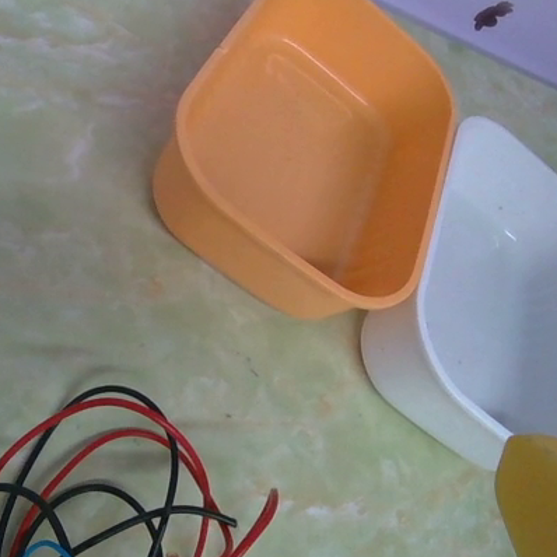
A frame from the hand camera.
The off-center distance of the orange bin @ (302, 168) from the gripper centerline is 5.4 cm right.
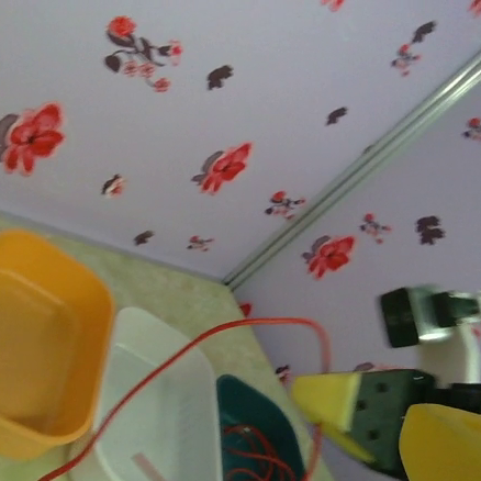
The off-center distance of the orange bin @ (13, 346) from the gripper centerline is 19.0 cm left.
